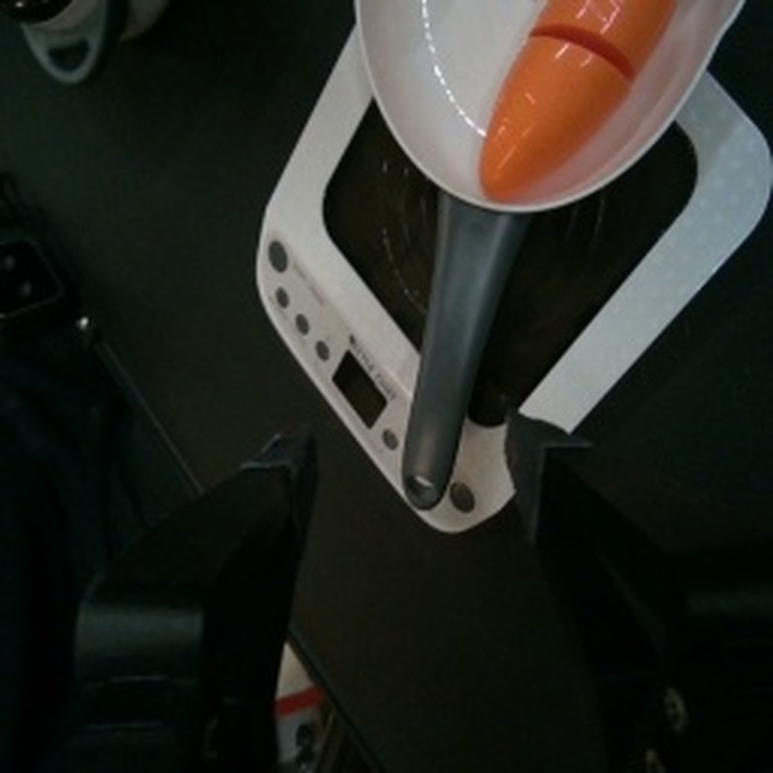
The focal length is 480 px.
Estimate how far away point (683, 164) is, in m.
0.173
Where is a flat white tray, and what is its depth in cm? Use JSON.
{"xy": [327, 288], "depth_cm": 23.7}
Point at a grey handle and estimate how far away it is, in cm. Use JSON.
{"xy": [466, 306], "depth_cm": 17.9}
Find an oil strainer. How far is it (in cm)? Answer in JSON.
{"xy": [454, 76], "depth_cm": 18.6}
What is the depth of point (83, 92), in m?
0.309
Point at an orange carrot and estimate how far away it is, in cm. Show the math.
Pixel: (575, 95)
Endpoints: (520, 61), (608, 114)
Apparent span = sqrt((608 - 520)**2 + (114 - 61)**2) = 103 px
Physical span ~ 3.1 cm
Distance = focal length * physical span / apparent span = 480 * 3.1 / 103 = 14.4 cm
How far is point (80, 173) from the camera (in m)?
0.322
